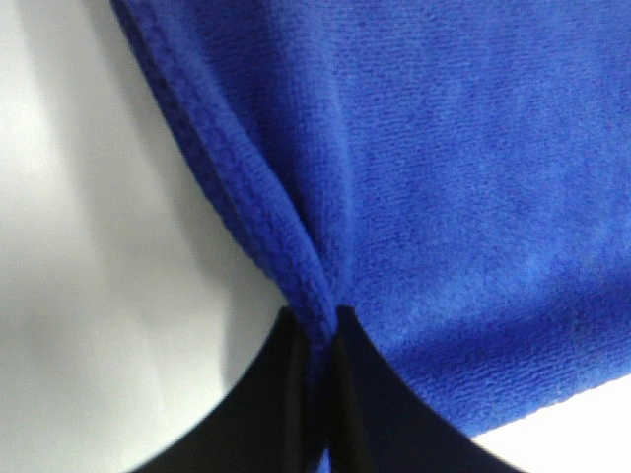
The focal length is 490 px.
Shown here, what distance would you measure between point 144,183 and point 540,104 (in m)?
0.114

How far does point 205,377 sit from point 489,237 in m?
0.091

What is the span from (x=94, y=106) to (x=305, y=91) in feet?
0.155

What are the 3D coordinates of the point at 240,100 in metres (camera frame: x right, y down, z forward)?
(-0.017, -0.026, 0.111)

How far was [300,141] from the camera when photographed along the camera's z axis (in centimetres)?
11.2

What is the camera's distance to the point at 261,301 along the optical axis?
0.136 meters

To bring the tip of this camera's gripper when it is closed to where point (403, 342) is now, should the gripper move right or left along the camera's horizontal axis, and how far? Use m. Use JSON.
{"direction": "right", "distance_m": 0.025}

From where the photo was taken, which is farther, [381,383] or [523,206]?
[523,206]

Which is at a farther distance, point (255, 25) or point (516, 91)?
point (516, 91)

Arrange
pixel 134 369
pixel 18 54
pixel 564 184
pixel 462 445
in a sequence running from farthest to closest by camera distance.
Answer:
pixel 564 184 → pixel 134 369 → pixel 18 54 → pixel 462 445

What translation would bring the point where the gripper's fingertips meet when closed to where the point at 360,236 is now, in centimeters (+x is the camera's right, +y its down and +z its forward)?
(1.2, -2.6, 0.5)

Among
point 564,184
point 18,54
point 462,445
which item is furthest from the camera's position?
point 564,184

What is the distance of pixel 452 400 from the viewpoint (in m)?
0.141

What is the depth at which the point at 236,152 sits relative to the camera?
0.347ft

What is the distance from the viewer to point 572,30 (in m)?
0.144

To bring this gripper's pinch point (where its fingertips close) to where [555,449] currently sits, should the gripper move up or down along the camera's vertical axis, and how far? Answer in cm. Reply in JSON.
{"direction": "down", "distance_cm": 6.4}

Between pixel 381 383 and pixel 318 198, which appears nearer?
pixel 381 383

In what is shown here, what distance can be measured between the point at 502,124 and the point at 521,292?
2.05 inches

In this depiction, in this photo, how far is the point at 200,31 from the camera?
108mm

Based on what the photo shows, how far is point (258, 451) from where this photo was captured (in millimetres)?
63

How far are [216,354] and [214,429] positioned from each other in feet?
0.222

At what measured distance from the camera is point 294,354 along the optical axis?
92mm

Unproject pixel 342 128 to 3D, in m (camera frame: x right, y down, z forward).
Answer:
(0.007, -0.021, 0.119)

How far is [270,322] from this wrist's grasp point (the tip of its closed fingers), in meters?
0.022

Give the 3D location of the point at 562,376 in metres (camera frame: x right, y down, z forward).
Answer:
(0.077, 0.050, 0.152)

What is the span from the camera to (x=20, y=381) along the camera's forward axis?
0.389 feet

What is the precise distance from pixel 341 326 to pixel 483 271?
6.0cm
